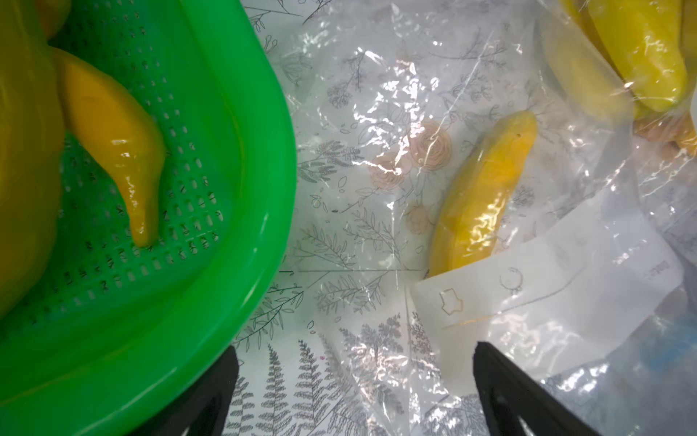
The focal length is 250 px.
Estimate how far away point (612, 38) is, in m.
0.181
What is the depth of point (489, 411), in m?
0.085
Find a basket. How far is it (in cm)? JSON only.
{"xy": [127, 318], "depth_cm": 13.3}
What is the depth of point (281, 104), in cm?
7.2
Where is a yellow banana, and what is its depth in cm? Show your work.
Location: (482, 186)
Opposite edges: (452, 183), (506, 203)
Size in the image = √((506 − 452)² + (203 − 183)²) = 58 px
Actual size ≈ 3.7 cm
Distance = focal length × actual size ÷ size in the image = 250 × 3.7 ÷ 58 = 15.9 cm
